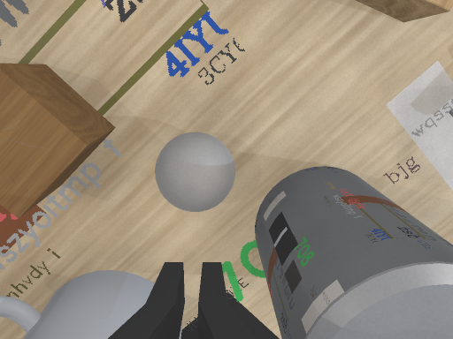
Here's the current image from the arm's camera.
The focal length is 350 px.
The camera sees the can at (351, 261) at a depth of 4.3 inches.
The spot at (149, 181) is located 3.5 inches from the end effector's fingertips.
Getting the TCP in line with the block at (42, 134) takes 2.5 inches left and 1.8 inches up.
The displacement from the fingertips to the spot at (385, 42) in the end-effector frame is 3.7 inches right, 3.3 inches up and 3.5 inches forward.
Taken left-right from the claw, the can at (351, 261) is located 2.0 inches right.
